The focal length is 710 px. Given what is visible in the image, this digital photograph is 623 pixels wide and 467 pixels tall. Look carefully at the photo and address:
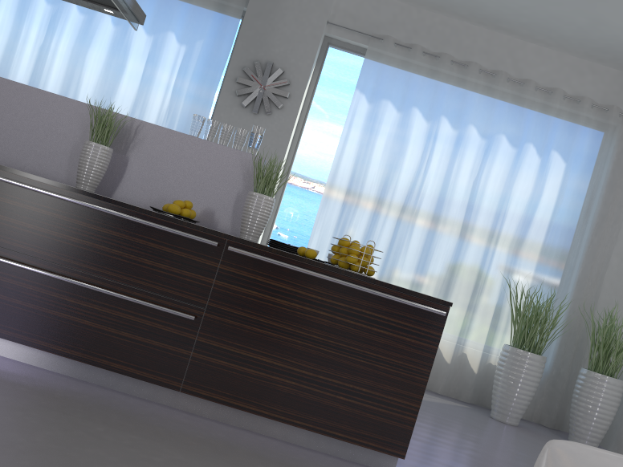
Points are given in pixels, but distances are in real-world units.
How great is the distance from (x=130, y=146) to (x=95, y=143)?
0.23m

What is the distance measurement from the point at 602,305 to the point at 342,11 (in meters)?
3.78

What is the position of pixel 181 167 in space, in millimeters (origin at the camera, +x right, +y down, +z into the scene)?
(-687, -351, 3814)

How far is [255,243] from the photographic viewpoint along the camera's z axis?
332cm

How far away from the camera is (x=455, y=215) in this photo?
6.73 meters

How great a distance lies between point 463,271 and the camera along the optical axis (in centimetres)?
673

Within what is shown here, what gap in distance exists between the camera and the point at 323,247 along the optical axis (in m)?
6.72

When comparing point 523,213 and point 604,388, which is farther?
point 523,213

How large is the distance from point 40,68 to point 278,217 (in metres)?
2.64

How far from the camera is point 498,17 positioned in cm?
654

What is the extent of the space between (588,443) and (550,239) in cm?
189

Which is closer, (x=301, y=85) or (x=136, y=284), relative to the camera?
(x=136, y=284)

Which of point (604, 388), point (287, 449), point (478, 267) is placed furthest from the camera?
point (478, 267)

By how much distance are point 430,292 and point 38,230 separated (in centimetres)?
416

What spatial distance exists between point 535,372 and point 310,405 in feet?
11.1

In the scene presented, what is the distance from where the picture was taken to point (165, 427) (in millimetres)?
2994

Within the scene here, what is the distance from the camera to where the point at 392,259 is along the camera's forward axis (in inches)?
265

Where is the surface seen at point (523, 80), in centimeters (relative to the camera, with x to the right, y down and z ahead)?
(203, -146, 678)

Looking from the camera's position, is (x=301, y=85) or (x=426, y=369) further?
(x=301, y=85)

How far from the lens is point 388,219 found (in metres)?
6.75

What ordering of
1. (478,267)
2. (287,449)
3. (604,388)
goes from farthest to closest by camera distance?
(478,267)
(604,388)
(287,449)

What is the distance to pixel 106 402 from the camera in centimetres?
310

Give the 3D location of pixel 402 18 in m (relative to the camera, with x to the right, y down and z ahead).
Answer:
(0.88, -2.07, 6.90)
